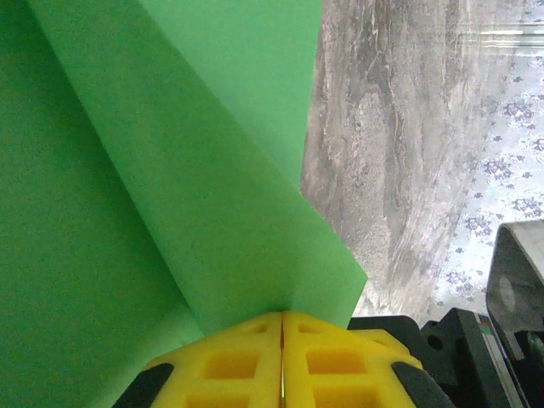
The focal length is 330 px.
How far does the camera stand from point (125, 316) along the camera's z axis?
78mm

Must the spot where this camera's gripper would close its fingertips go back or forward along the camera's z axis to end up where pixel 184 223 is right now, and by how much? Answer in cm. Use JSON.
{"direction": "back", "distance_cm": 1.7}

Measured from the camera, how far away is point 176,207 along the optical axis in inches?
2.92

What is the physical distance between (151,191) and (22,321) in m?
0.033

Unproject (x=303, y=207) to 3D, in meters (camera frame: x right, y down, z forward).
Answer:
(0.007, 0.001, 0.084)

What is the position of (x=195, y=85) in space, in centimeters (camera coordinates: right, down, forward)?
(-1.6, -2.3, 6.6)

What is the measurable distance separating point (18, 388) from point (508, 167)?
0.754 m

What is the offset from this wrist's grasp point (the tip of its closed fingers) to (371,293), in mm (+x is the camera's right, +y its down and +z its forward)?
(72, 34, 163)

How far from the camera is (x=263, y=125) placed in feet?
0.325

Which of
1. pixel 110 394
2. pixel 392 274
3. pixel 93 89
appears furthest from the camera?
pixel 392 274

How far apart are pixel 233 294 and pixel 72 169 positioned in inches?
1.88

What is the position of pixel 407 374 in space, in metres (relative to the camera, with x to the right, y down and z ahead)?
(0.023, 0.030, 0.058)

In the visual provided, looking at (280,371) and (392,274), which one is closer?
(280,371)

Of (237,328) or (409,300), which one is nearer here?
(237,328)

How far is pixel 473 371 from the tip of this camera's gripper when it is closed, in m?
0.077

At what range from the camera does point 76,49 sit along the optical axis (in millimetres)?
55

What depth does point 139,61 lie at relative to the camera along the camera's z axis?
0.196 ft

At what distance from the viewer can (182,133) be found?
6.8 centimetres

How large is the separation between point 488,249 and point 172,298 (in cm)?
70.8

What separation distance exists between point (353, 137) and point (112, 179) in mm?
110

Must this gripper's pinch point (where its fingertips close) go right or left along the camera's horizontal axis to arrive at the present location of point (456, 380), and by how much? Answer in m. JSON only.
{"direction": "right", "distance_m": 0.065}

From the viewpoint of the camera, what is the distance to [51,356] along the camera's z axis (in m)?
0.066

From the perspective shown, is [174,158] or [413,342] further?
[413,342]

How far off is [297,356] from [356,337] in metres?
0.015

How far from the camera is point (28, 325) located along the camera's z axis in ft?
0.202

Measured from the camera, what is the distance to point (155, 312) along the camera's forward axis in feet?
0.276

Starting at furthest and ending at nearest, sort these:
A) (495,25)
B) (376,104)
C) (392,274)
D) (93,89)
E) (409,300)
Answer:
(409,300)
(495,25)
(392,274)
(376,104)
(93,89)
